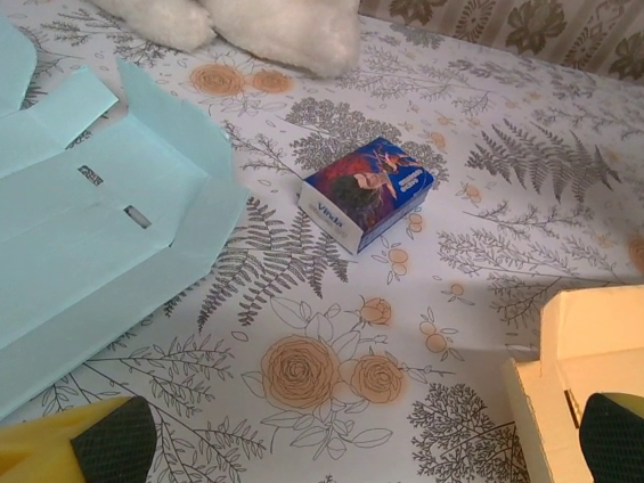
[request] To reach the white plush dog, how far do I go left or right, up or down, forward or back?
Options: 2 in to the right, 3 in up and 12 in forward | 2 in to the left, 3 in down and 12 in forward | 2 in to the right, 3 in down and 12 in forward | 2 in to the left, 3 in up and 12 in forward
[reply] 2 in to the left, 3 in up and 12 in forward
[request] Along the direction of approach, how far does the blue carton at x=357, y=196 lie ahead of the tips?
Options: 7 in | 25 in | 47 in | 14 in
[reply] 7 in
